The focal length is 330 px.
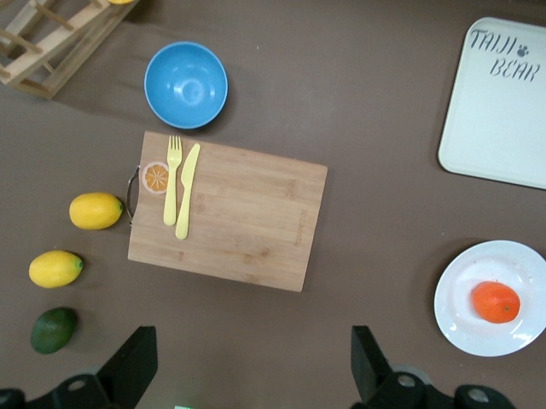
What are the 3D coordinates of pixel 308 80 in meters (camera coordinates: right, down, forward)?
(0.058, -0.226, 0.584)

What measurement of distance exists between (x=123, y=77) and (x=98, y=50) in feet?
0.204

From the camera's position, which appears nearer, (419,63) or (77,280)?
(419,63)

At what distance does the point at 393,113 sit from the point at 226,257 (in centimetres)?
40.0

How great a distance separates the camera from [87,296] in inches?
24.78

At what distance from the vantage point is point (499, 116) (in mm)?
587

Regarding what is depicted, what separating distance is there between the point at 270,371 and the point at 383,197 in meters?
0.404

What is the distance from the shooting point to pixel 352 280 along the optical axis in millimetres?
627

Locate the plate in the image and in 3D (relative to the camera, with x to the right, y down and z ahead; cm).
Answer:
(461, 311), at (35.5, 19.8, 62.7)

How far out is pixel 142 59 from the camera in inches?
22.80

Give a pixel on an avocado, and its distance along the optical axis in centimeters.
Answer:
(54, 330), 58.6 centimeters

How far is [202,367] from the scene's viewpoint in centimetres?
64.7

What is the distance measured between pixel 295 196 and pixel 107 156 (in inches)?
13.80

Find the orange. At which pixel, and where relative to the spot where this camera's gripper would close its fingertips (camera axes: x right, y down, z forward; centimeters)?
(496,302), offset (39.7, 10.3, 41.1)

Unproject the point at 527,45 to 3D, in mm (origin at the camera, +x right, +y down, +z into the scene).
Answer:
(440, -284, 573)

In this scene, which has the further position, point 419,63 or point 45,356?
point 45,356

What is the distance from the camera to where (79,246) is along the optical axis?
618 mm

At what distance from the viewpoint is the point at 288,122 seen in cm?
59.2

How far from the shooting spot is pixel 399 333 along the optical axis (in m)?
0.640
